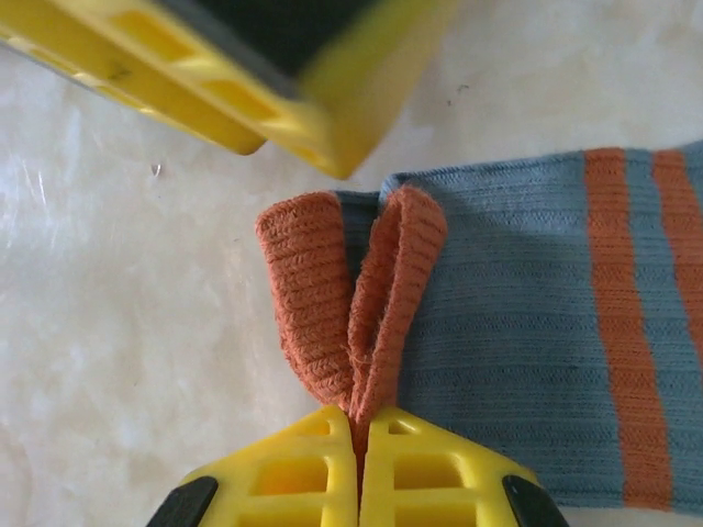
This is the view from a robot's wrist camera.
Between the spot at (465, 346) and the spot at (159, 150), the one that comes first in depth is the spot at (465, 346).
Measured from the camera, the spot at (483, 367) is 5 inches away.
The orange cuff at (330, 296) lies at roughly 4 inches from the camera.
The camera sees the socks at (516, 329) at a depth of 5 inches.
